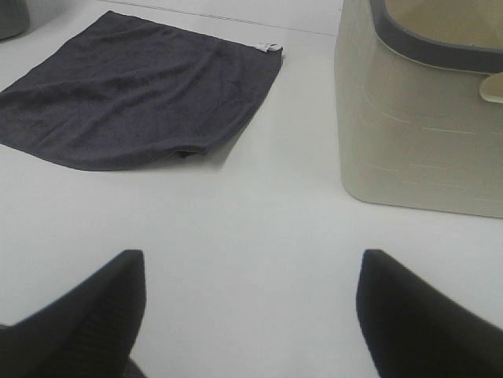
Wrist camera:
which direction should the robot hand go, and how much, to face the beige bin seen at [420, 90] straight on
Round it.
14 cm right; 2 cm up.
Distance from the jaw tips to the beige bin along the approach axis? Round it.
Approximately 22 cm.
